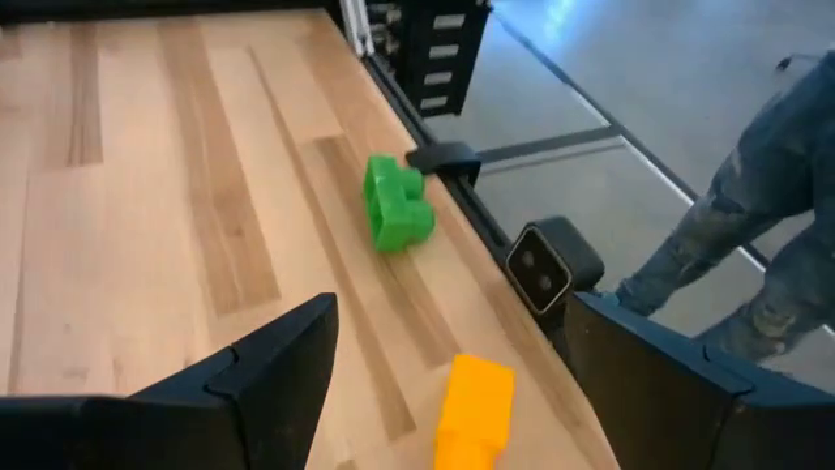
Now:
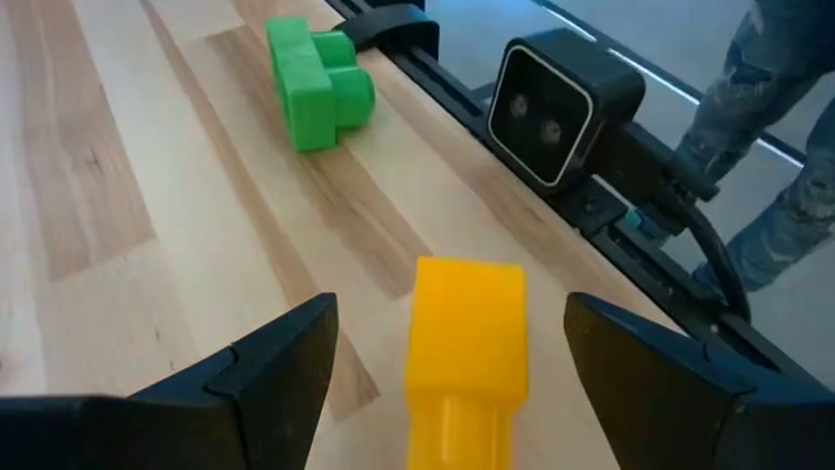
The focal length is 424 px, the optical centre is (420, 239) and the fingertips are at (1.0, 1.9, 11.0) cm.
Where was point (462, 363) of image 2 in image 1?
[474, 423]
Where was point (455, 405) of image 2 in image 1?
[466, 445]
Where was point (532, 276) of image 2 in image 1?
[519, 371]
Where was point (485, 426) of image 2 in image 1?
[480, 459]
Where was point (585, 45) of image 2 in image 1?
[574, 237]
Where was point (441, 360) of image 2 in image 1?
[464, 419]
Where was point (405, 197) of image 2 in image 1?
[445, 301]
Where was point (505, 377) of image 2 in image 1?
[496, 435]
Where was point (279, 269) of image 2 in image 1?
[361, 339]
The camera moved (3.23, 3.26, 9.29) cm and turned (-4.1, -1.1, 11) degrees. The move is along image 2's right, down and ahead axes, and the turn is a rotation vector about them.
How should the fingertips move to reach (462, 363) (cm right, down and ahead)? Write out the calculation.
In image 1: (474, 423)
Lens distortion: small
Corrected for the turn = (474, 423) rotated by (4.1, 1.1, -11) degrees = (511, 375)
Disparity in x = 511 - 462 = 49 px
Pixels from centre = 511 - 420 = 91 px
Depth = (focal length · move right - pixels from centre · move ahead) / disparity = (424 · 3.23 - 91 · 9.29) / 49 = (1369.52 - 845.39) / 49 = 524.13 / 49 = 10.7 cm
Right of the camera = (x - centre x) · depth / focal length = (462 - 420) · 10.7 / 424 = 1.1 cm
Down from the camera = (y - centre y) · depth / focal length = (363 - 239) · 10.7 / 424 = 3.1 cm
From the fingertips = (right, down, depth) - fingertips = (1.1, 3.1, 10.7) - (1.0, 1.9, 11.0) = (0.1, 1.2, -0.3) cm
Is that point where the fingertips would close? maybe
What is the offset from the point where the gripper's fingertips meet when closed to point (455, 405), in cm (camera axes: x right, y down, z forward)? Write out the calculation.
In image 1: (466, 445)
Lens distortion: small
Corrected for the turn = (466, 445) rotated by (4.1, 1.1, -11) degrees = (507, 397)
Disparity in x = 507 - 455 = 52 px
Pixels from centre = 507 - 420 = 87 px
Depth = (focal length · move right - pixels from centre · move ahead) / disparity = (424 · 3.23 - 87 · 9.29) / 52 = (1369.52 - 808.23) / 52 = 561.29 / 52 = 10.8 cm
Right of the camera = (x - centre x) · depth / focal length = (455 - 420) · 10.8 / 424 = 0.9 cm
Down from the camera = (y - centre y) · depth / focal length = (405 - 239) · 10.8 / 424 = 4.2 cm
From the fingertips = (right, down, depth) - fingertips = (0.9, 4.2, 10.8) - (1.0, 1.9, 11.0) = (-0.1, 2.3, -0.2) cm
Is that point where the fingertips would close? no
